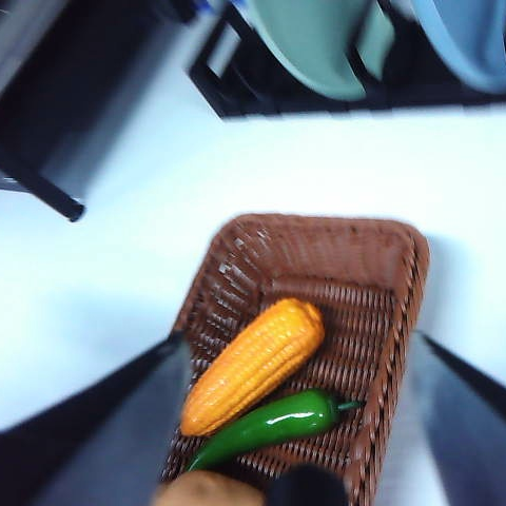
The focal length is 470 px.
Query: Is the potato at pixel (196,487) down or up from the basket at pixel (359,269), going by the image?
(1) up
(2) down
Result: 2
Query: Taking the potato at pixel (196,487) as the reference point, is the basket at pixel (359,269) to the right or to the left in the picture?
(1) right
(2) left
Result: 1
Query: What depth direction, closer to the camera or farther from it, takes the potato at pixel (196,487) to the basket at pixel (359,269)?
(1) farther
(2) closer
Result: 1
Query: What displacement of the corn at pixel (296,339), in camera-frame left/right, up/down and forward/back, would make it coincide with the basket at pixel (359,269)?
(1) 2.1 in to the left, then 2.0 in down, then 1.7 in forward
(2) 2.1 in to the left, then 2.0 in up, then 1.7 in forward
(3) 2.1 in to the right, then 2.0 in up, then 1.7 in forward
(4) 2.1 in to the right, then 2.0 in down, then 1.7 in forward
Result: 3
